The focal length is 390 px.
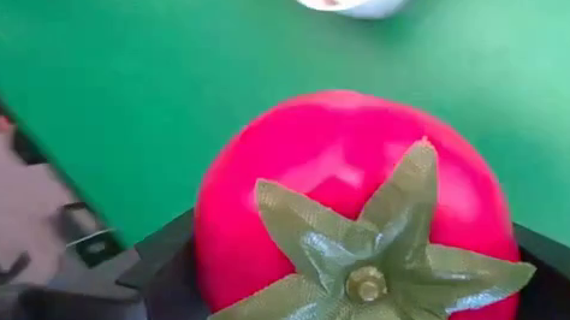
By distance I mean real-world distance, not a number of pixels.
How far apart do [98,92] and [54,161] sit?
90 mm

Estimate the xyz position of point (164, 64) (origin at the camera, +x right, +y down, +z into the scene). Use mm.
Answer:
(-96, -77, 320)

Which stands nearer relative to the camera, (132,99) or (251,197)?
(251,197)

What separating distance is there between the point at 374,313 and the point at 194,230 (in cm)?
4.1

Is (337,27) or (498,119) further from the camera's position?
(337,27)

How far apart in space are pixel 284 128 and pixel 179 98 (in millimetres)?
264

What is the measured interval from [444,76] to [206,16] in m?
0.179

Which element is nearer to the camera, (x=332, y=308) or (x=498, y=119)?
(x=332, y=308)

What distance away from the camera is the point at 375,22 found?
0.243 m

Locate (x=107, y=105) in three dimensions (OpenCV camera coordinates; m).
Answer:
(-0.153, -0.048, 0.351)

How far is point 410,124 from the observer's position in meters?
0.068

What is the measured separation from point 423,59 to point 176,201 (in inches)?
8.81

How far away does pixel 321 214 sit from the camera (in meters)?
0.059

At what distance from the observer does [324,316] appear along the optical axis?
2.40 inches

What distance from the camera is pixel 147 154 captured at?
34.0 cm

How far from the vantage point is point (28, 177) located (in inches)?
16.25

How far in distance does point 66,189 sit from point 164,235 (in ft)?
1.160

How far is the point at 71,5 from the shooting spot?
0.353 m

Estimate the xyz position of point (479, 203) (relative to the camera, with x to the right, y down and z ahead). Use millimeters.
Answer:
(33, 7, 63)

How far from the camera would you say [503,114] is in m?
0.219

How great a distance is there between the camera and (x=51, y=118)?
0.384 m

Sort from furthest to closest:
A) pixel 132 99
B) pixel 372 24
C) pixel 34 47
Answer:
1. pixel 34 47
2. pixel 132 99
3. pixel 372 24

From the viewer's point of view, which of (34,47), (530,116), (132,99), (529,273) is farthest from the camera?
(34,47)
